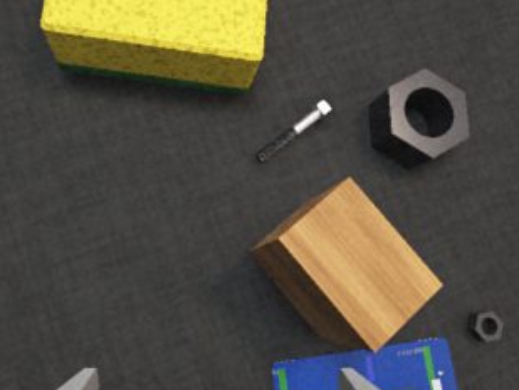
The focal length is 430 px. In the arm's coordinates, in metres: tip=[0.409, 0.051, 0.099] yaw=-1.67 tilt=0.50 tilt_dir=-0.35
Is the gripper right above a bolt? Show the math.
Bolt: pixel (294, 130)
Where the gripper would land: (192, 340)
Offset right in the picture ≈ 0.049 m
Offset up in the picture ≈ 0.096 m
Picture right, in the arm's axes = (cos(yaw), sin(yaw)) = (cos(-1.67), sin(-1.67)) = (-0.099, -0.995)
Picture up, in the arm's axes = (-sin(yaw), cos(yaw)) = (0.995, -0.099)
Move = offset right × picture right + offset up × picture up = 0.049 × (-0.099, -0.995) + 0.096 × (0.995, -0.099) = (0.091, -0.058) m
Goal = tip + move = (0.409, 0.051) + (0.091, -0.058) = (0.500, -0.007) m
Length of the move = √(0.091² + (-0.058)²) = 0.108 m
Lined up (within 0.02 m)? 0.108 ≥ 0.02, so no
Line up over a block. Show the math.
Block: pixel (346, 268)
Where the gripper would land: (192, 340)
Offset right in the picture ≈ 0.050 m
Offset up in the picture ≈ 0.029 m
Picture right, in the arm's axes = (cos(yaw), sin(yaw)) = (cos(-1.67), sin(-1.67)) = (-0.099, -0.995)
Picture up, in the arm's axes = (-sin(yaw), cos(yaw)) = (0.995, -0.099)
Move = offset right × picture right + offset up × picture up = 0.050 × (-0.099, -0.995) + 0.029 × (0.995, -0.099) = (0.024, -0.053) m
Goal = tip + move = (0.409, 0.051) + (0.024, -0.053) = (0.433, -0.002) m
Length of the move = √(0.024² + (-0.053)²) = 0.058 m
Lined up to begin with (within 0.02 m)? 0.058 ≥ 0.02, so no
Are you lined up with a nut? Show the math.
Nut: pixel (491, 330)
Where the gripper would land: (192, 340)
Offset right in the picture ≈ 0.142 m
Offset up in the picture ≈ 0.002 m
Picture right, in the arm's axes = (cos(yaw), sin(yaw)) = (cos(-1.67), sin(-1.67)) = (-0.099, -0.995)
Picture up, in the arm's axes = (-sin(yaw), cos(yaw)) = (0.995, -0.099)
Move = offset right × picture right + offset up × picture up = 0.142 × (-0.099, -0.995) + 0.002 × (0.995, -0.099) = (-0.012, -0.141) m
Goal = tip + move = (0.409, 0.051) + (-0.012, -0.141) = (0.397, -0.090) m
Length of the move = √((-0.012)² + (-0.141)²) = 0.142 m
Lined up (within 0.02 m)? 0.142 ≥ 0.02, so no
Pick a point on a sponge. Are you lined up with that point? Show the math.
Sponge: pixel (157, 0)
Where the gripper would land: (192, 340)
Offset right in the picture ≈ -0.018 m
Offset up in the picture ≈ 0.139 m
Picture right, in the arm's axes = (cos(yaw), sin(yaw)) = (cos(-1.67), sin(-1.67)) = (-0.099, -0.995)
Picture up, in the arm's axes = (-sin(yaw), cos(yaw)) = (0.995, -0.099)
Move = offset right × picture right + offset up × picture up = -0.018 × (-0.099, -0.995) + 0.139 × (0.995, -0.099) = (0.140, 0.004) m
Goal = tip + move = (0.409, 0.051) + (0.140, 0.004) = (0.549, 0.055) m
Length of the move = √(0.140² + 0.004²) = 0.140 m
Lined up (within 0.02 m)? 0.140 ≥ 0.02, so no
